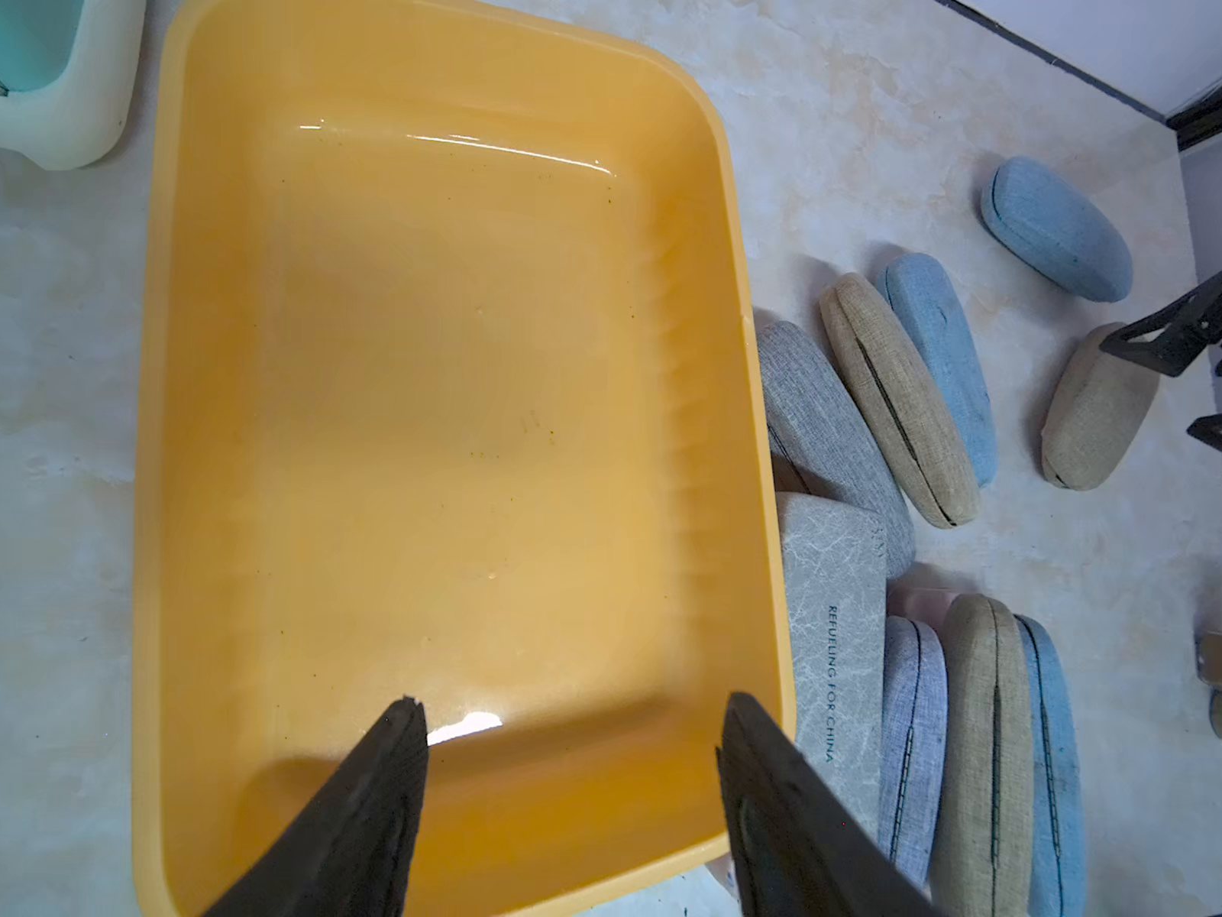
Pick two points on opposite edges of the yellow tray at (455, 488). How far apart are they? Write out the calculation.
Actual size ≈ 24.7 cm
Opposite edges: (137, 458), (766, 458)
Size in pixels = 766 − 137 = 629 px
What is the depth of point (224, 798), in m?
0.196
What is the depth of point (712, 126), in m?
0.268
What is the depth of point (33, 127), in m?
0.199
